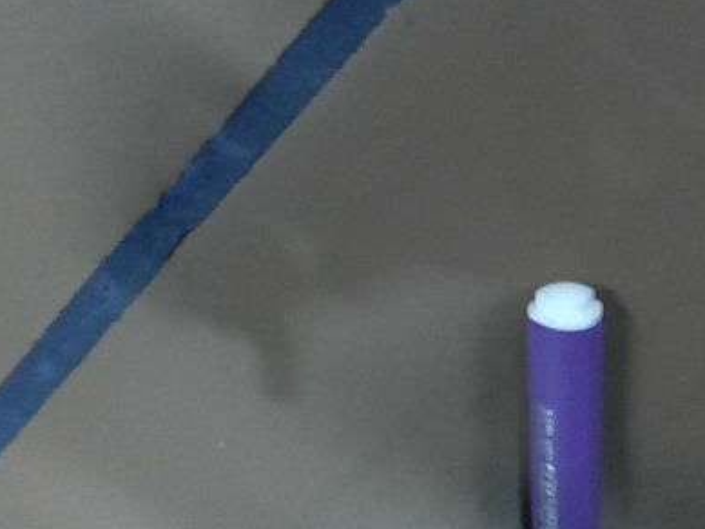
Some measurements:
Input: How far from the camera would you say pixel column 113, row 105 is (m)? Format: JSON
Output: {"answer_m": 0.174}
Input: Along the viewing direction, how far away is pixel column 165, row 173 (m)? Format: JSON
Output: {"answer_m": 0.177}
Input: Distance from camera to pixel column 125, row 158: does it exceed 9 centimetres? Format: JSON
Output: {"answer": true}
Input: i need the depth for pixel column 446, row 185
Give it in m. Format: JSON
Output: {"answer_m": 0.171}
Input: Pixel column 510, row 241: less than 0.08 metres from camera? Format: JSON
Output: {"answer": false}
